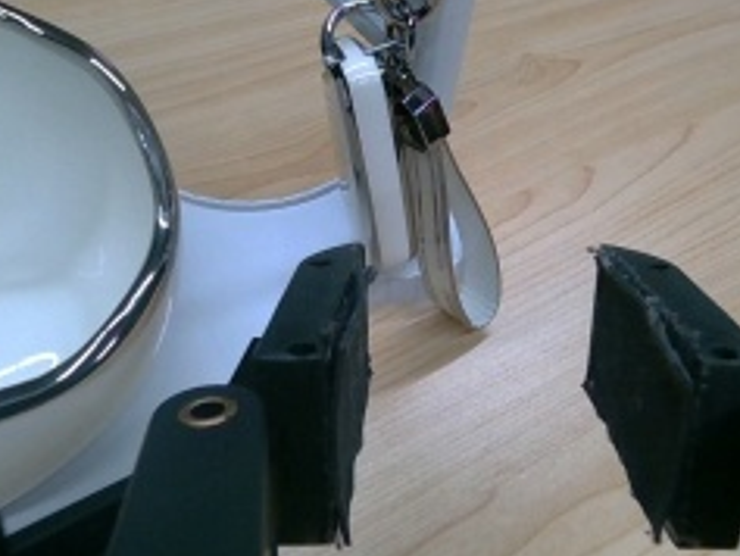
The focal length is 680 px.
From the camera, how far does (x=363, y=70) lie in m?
0.167

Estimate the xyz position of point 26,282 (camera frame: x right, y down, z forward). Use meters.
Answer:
(-0.105, 0.001, 0.214)

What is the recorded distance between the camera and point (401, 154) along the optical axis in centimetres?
18.3

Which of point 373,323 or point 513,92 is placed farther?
point 513,92

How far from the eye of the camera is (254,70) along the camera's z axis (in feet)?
1.027

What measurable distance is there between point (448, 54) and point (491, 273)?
74mm

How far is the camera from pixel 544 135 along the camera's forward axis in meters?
0.297

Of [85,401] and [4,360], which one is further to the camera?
[4,360]

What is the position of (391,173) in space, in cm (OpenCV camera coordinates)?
(0.6, -2.8, 18.2)

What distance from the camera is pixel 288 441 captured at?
78mm

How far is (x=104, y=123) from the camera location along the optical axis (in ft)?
0.595

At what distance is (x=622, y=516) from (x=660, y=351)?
0.140m

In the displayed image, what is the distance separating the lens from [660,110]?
312 mm

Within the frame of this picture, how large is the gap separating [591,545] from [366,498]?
2.62 inches

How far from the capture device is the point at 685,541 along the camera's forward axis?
78mm

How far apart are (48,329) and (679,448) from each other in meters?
0.188

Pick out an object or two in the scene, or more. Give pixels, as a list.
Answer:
- key ring [416, 182]

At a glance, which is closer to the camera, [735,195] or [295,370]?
[295,370]
